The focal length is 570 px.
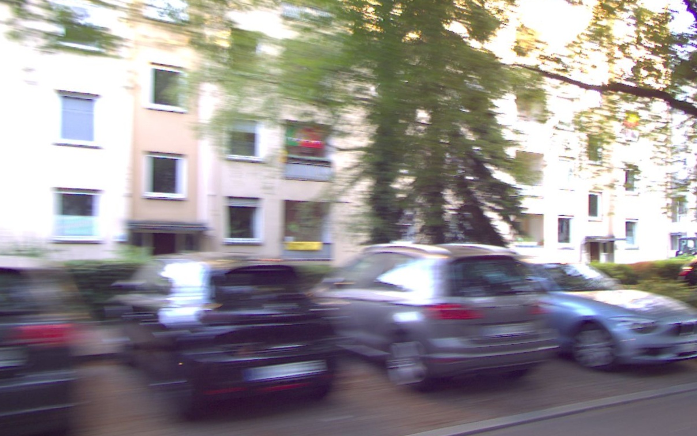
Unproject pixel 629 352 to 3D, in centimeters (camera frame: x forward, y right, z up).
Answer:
(698, 350, -161)

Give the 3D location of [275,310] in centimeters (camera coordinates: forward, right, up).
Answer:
(498, -65, -78)

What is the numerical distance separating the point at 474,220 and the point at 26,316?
1430cm

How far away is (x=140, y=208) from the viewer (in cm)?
1829

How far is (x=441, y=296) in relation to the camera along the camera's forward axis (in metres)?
5.95

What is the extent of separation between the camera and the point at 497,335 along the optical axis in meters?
6.03

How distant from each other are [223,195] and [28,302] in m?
15.5

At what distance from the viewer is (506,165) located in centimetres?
1831

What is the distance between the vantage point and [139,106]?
18.4 m

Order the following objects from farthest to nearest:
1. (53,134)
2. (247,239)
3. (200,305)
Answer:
1. (247,239)
2. (53,134)
3. (200,305)

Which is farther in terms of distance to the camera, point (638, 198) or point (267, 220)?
point (638, 198)

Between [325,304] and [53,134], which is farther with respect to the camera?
[53,134]

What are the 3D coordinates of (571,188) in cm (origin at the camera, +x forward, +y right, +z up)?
(2804, 1105, 141)

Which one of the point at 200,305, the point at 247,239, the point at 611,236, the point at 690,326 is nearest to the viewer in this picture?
the point at 200,305

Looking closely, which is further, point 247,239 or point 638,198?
point 638,198

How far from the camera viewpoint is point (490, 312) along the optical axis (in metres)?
5.96

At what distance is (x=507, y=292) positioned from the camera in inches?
240

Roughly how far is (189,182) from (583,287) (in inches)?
562

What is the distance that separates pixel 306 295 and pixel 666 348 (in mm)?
4657

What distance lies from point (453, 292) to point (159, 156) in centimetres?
1751

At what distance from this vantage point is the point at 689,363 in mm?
7705

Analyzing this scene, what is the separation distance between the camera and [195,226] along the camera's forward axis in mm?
19173

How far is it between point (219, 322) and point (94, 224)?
1433 cm
